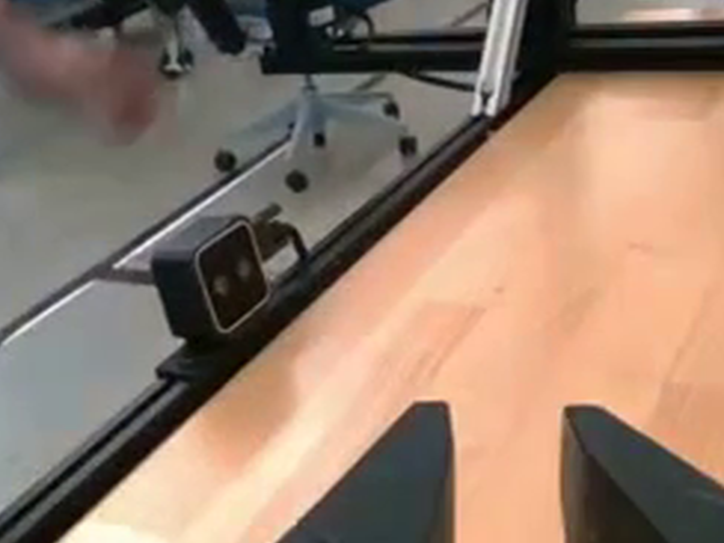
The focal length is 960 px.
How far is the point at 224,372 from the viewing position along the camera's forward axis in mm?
449

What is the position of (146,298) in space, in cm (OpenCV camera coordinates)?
(-54.2, 6.9, 247.5)

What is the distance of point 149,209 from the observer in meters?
3.00

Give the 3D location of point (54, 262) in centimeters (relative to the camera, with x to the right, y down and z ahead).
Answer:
(-85.3, -2.4, 273.6)

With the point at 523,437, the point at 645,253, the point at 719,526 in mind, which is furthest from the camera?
the point at 645,253

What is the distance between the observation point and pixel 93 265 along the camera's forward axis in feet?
8.76

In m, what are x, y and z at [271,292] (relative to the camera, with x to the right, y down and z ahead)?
(-0.046, 0.011, 0.502)

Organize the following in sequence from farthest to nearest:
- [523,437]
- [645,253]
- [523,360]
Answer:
1. [645,253]
2. [523,360]
3. [523,437]

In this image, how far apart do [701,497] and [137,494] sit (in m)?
0.32

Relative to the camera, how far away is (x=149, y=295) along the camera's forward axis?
2.49 metres

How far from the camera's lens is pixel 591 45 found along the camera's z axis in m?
0.78

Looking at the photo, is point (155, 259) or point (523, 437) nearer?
point (523, 437)

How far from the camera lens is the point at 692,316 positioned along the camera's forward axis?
1.369 ft

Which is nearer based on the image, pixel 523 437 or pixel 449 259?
pixel 523 437

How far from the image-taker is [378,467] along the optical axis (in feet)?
0.30

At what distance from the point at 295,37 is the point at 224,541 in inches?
24.79

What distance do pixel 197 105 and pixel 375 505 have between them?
4010 mm

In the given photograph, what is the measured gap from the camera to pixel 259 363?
44.9 cm

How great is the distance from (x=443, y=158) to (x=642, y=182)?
0.14 meters

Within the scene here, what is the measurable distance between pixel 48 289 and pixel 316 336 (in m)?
2.27

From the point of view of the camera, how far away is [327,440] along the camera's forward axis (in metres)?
0.38

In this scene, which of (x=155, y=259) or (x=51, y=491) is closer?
(x=51, y=491)

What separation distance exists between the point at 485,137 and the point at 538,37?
14.2 centimetres
